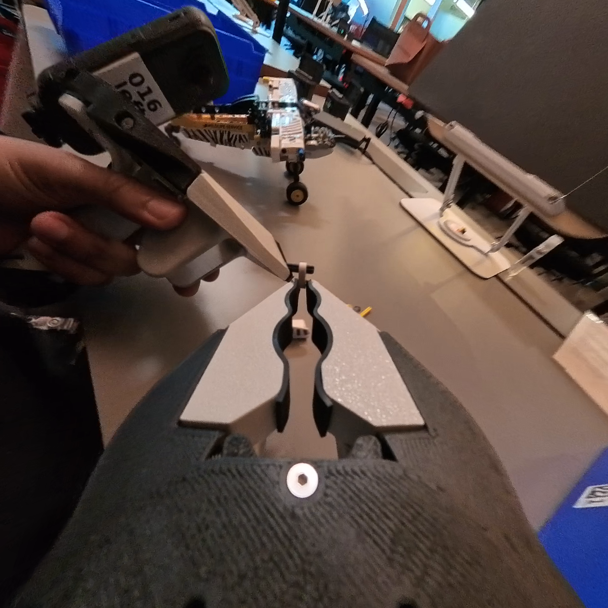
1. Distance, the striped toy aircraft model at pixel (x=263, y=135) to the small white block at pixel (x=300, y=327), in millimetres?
254
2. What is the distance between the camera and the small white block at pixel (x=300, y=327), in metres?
0.215
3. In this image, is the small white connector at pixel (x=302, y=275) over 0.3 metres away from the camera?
no
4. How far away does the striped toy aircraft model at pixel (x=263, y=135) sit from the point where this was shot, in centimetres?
31.5
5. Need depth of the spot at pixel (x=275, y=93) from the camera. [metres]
0.345
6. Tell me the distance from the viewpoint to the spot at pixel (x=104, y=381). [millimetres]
156
